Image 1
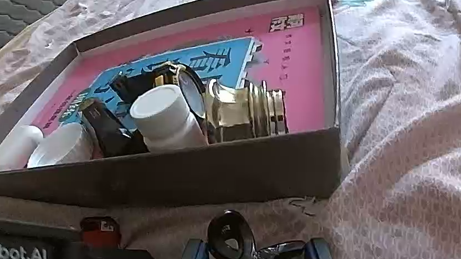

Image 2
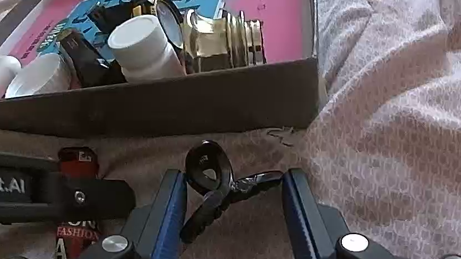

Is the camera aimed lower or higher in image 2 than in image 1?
lower

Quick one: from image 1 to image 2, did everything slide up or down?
up

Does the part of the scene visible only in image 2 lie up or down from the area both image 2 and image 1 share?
down

